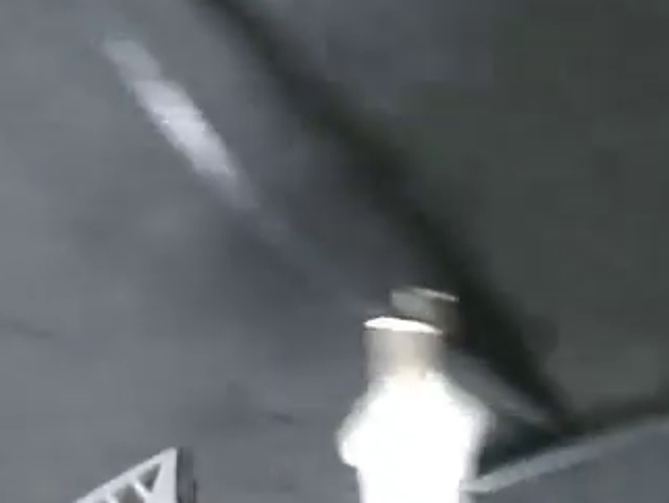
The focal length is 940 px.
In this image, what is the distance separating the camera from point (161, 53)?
144mm

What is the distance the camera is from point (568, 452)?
5.60 inches

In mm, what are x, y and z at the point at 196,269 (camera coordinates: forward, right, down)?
(147, -22, 3)

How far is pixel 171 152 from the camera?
14.5cm

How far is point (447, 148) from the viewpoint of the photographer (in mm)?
140

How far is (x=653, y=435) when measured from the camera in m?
0.140

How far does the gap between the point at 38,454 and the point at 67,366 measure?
17 millimetres

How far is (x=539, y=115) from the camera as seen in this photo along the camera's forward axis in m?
0.138

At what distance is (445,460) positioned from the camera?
0.464 feet

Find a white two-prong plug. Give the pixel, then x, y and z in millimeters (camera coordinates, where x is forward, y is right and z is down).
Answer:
(410, 472), at (141, 11, 33)

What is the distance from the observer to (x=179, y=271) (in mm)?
147

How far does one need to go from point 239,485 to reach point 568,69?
79 mm

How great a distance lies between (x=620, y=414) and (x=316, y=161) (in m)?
0.057

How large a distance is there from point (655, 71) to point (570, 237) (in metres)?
0.024

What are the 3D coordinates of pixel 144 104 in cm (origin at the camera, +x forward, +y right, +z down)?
(14.5, -2.9, -2.2)
